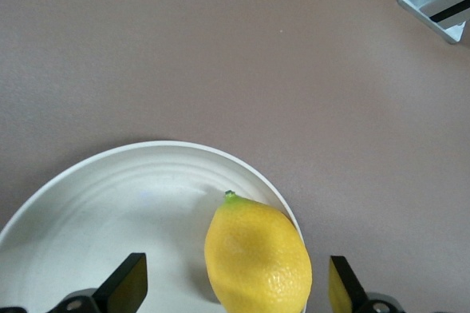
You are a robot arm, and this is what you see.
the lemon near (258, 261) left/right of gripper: right
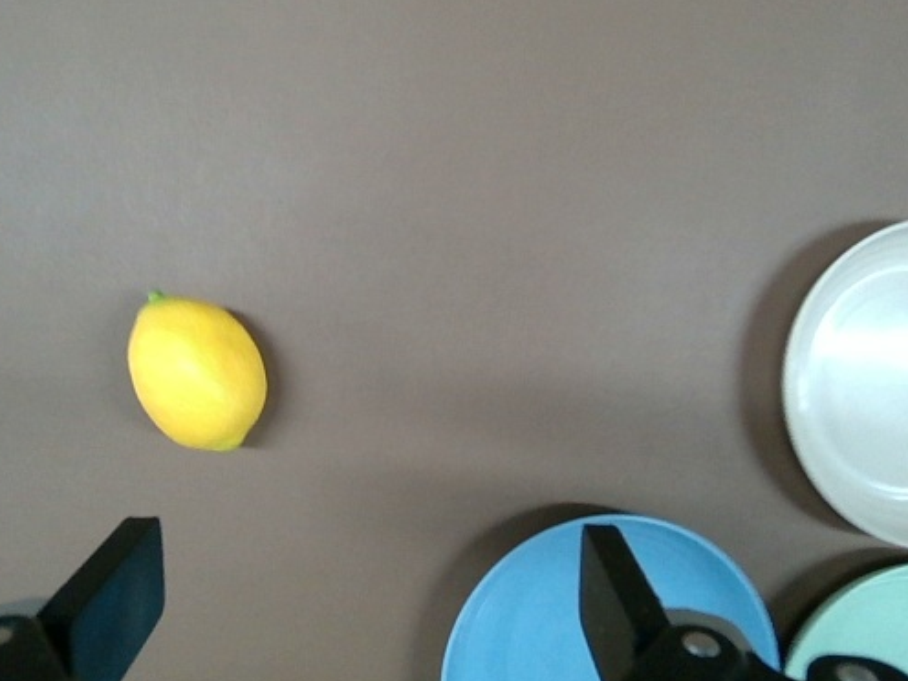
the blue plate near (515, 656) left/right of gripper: right
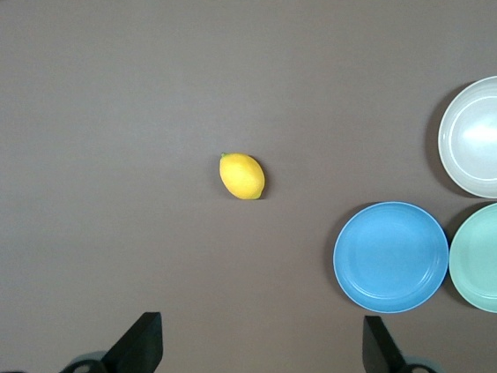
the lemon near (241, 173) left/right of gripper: left
